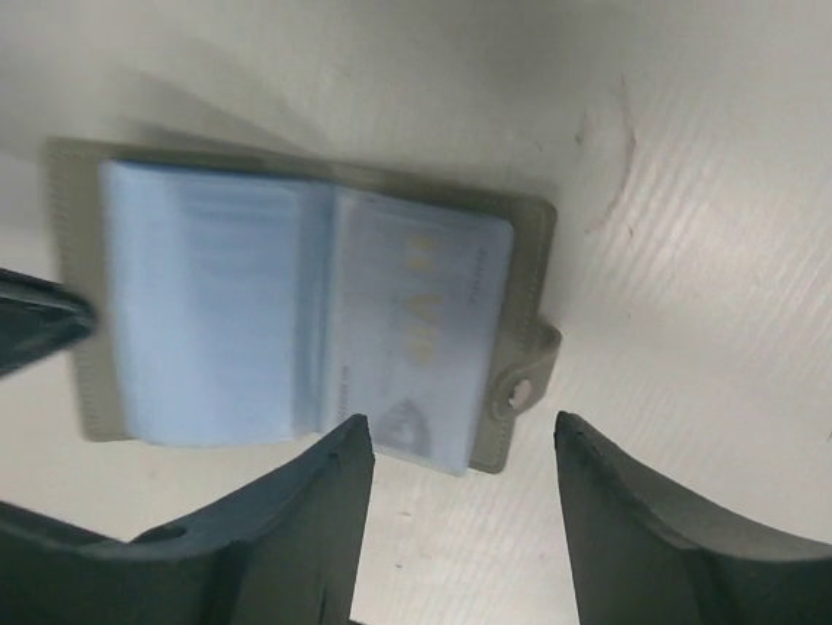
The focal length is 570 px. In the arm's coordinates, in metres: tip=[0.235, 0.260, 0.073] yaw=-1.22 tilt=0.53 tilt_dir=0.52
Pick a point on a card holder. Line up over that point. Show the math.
Card holder: at (527, 343)
Going straight down, the gripper lands at: (482, 335)
Offset right in the picture ~ 0.016 m
Offset up in the picture ~ -0.003 m
Picture right, in the arm's axes = (cos(yaw), sin(yaw)) = (cos(-1.22), sin(-1.22)) = (0.344, -0.939)
Picture up, in the arm's axes = (-sin(yaw), cos(yaw)) = (0.939, 0.344)
Move = offset right * picture right + offset up * picture up = 0.016 * (0.344, -0.939) + (-0.003) * (0.939, 0.344) = (0.003, -0.016) m
Target = tip + move = (0.235, 0.260) + (0.003, -0.016) = (0.238, 0.244) m
Distance to move = sqrt(0.003**2 + (-0.016)**2) = 0.016 m
Lined up before the move (within 0.02 m)? 0.016 < 0.02, so yes
